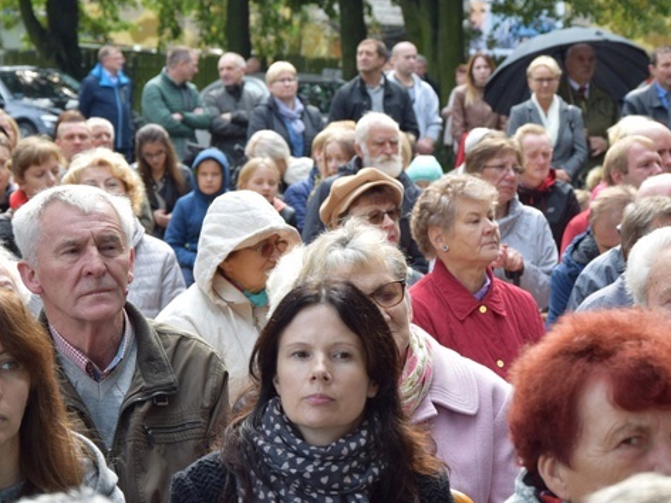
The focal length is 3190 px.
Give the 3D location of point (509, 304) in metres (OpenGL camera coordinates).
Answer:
(0.79, -0.24, -14.48)

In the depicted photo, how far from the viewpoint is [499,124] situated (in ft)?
110

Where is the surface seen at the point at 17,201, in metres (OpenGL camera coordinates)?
(-2.07, 0.33, -20.77)

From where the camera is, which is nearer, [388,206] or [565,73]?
[388,206]

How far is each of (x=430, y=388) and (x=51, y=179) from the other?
9957 mm

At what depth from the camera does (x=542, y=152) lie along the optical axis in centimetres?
2194

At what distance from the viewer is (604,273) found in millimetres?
15455

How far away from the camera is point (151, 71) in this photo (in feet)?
250

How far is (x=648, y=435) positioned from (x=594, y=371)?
0.78ft

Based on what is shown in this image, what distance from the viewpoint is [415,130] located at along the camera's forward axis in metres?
32.5

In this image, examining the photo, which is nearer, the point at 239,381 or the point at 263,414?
the point at 263,414

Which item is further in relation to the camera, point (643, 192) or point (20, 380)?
point (643, 192)

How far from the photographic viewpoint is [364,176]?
56.6 feet

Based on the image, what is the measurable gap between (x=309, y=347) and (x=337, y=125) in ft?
50.1

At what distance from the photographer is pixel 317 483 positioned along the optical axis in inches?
347

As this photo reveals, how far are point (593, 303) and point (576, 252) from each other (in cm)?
388

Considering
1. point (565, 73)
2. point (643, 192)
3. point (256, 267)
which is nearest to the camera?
point (256, 267)

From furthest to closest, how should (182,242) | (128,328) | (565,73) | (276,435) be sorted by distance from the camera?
(565,73)
(182,242)
(128,328)
(276,435)

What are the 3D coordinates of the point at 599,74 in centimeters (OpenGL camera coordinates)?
(261, 175, -3144)

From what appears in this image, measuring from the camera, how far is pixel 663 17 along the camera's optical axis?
2831 inches

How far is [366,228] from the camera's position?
38.9 feet

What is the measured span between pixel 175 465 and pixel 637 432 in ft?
11.5

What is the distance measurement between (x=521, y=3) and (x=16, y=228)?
5883cm
